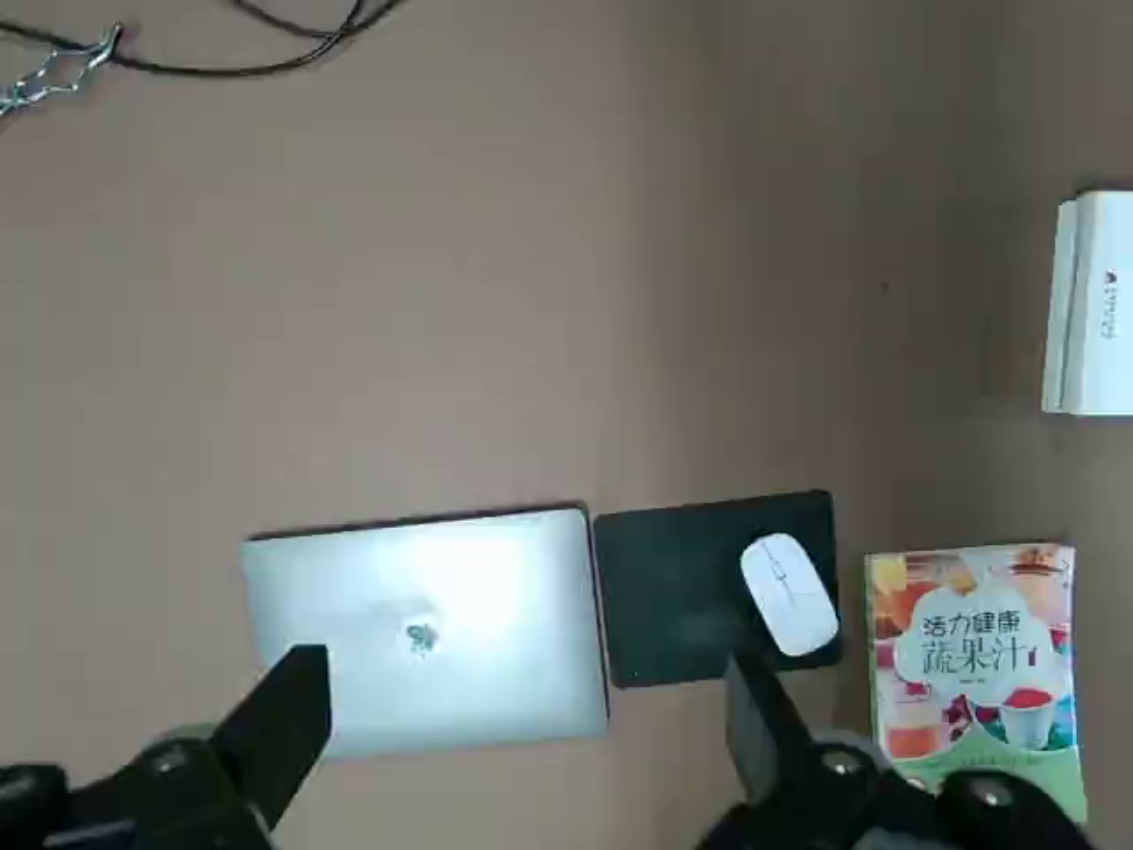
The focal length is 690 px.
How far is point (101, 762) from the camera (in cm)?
63.8
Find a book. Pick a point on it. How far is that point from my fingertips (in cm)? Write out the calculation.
Where the fingertips would meet: at (533, 657), depth ≈ 15.6 cm
Book: at (971, 659), depth ≈ 60.1 cm
Forward = object depth - fingertip depth = 60.1 - 15.6 = 44.5 cm
Right of the fingertips ≈ 36.2 cm
Down from the fingertips ≈ 14.8 cm
Distance = √(forward² + right² + down²) = √(44.5² + 36.2² + 14.8²) = 59.2 cm
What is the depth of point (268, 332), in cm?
57.9
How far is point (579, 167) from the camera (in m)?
0.558
